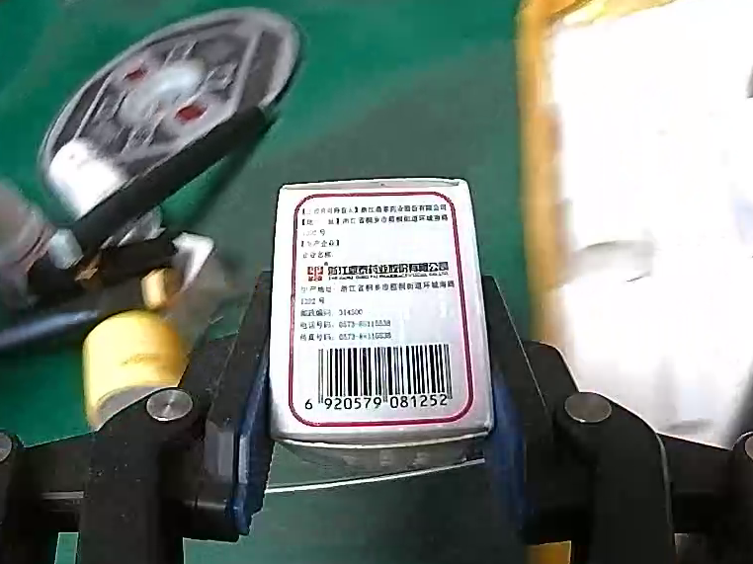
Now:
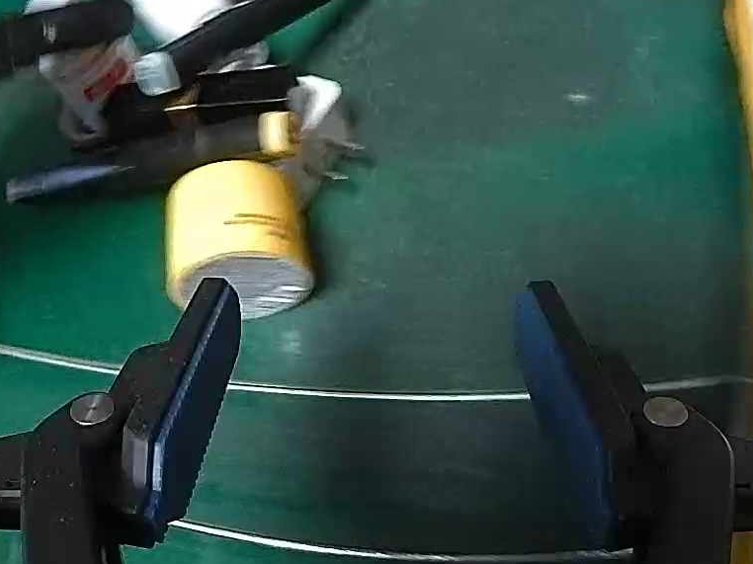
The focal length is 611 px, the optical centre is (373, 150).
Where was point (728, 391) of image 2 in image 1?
hidden
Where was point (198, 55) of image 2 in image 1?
[98, 229]
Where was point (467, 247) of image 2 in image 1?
hidden
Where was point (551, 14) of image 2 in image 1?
[399, 151]
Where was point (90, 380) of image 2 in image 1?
hidden
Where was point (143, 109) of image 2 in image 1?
[59, 278]
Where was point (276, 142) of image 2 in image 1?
[156, 295]
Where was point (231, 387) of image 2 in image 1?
hidden
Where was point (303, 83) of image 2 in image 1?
[182, 242]
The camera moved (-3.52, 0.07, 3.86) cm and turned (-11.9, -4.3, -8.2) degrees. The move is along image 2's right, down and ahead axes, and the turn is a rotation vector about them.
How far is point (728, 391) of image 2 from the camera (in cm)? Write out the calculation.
Match in image 1: hidden, so can't triangulate
Depth by eye ~ 13.5 cm
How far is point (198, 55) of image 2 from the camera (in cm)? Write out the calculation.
Match in image 1: (98, 229)
Lens distortion: too large to triangulate
Depth by eye ~ 19.1 cm
